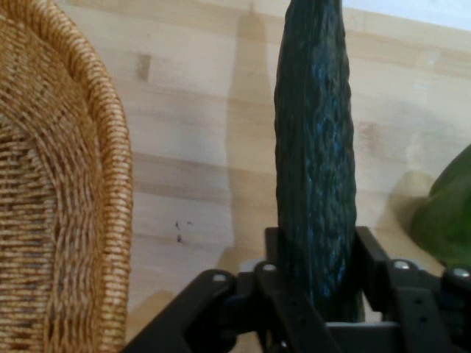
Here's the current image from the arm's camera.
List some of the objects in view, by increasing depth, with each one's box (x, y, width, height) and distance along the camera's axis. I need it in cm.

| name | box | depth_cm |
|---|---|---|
| green vegetable | [275, 0, 88, 321] | 16.0 |
| green vegetable | [411, 146, 60, 121] | 22.5 |
| brown wicker basket | [0, 0, 132, 353] | 24.5 |

